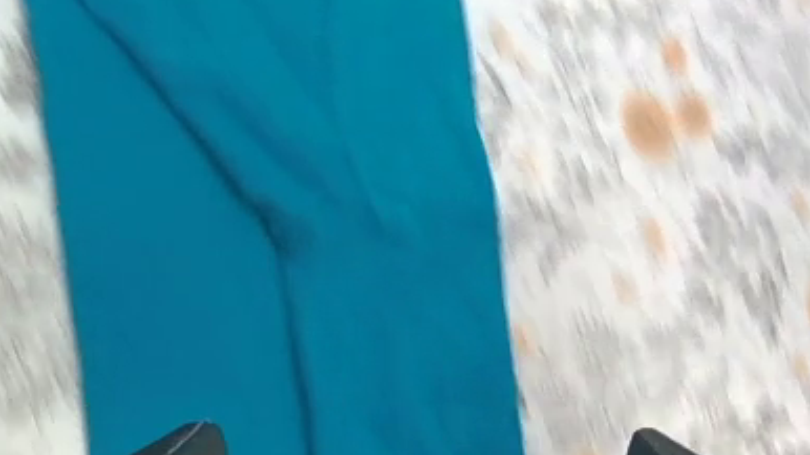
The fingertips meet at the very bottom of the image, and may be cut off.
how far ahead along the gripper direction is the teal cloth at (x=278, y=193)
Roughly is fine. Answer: approx. 20 cm
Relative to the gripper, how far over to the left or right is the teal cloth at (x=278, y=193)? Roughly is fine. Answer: left by 6 cm
